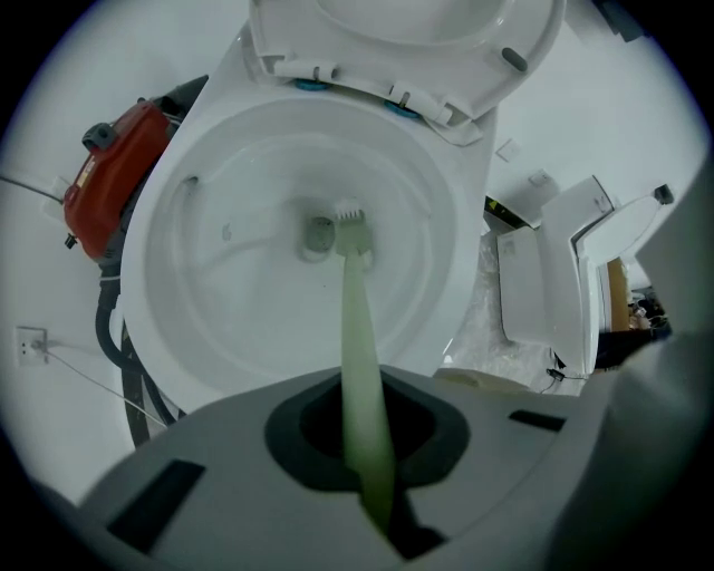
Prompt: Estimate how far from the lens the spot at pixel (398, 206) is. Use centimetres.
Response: 22.3 centimetres

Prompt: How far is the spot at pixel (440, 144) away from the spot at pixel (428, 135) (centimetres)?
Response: 1.9 centimetres

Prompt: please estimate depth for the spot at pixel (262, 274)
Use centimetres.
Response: 20.4 centimetres

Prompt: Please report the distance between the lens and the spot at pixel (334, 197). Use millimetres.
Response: 288 millimetres

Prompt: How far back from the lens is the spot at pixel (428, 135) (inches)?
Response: 6.7 inches

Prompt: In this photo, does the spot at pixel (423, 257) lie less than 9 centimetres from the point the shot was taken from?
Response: no

